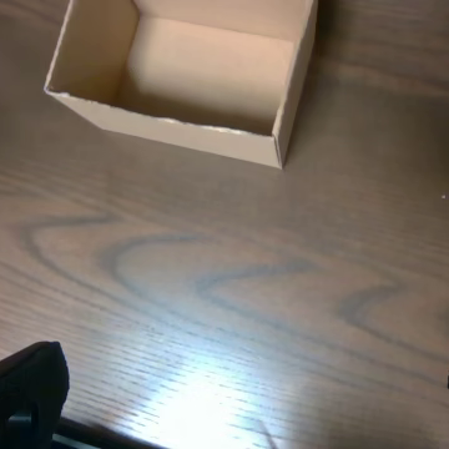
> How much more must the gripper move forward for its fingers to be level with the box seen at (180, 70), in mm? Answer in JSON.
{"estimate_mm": 372}
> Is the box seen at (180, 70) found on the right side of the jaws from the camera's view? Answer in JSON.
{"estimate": false}
